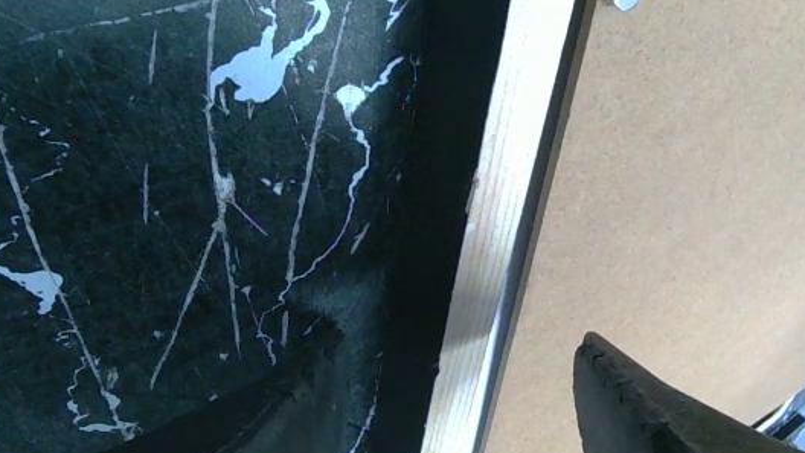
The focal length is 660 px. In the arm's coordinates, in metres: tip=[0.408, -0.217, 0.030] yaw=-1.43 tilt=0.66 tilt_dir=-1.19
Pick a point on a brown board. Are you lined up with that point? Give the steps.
Brown board: pixel (796, 80)
Going straight down, the gripper lands at: (456, 339)
Offset right in the picture ≈ 0.131 m
Offset up in the picture ≈ 0.023 m
Picture right, in the arm's axes = (cos(yaw), sin(yaw)) = (cos(-1.43), sin(-1.43)) = (0.140, -0.990)
Picture up, in the arm's axes = (-sin(yaw), cos(yaw)) = (0.990, 0.140)
Move = offset right × picture right + offset up × picture up = 0.131 × (0.140, -0.990) + 0.023 × (0.990, 0.140) = (0.041, -0.126) m
New position = tip + move = (0.408, -0.217) + (0.041, -0.126) = (0.449, -0.343) m
Length of the move = √(0.041² + (-0.126)²) = 0.133 m
Lined up (within 0.02 m)? 0.133 ≥ 0.02, so no
